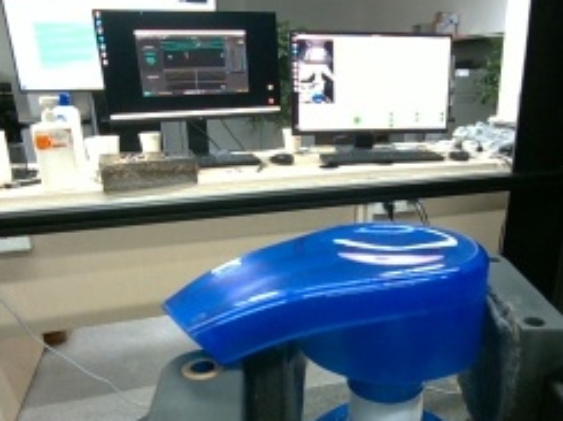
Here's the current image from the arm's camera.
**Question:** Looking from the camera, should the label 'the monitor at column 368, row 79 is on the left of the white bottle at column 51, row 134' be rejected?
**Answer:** Yes

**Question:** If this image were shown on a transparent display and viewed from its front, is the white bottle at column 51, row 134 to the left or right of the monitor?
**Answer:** Left

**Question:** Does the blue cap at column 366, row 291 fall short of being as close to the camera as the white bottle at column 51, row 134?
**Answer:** No

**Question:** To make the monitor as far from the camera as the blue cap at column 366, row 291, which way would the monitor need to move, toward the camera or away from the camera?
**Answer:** Toward the camera

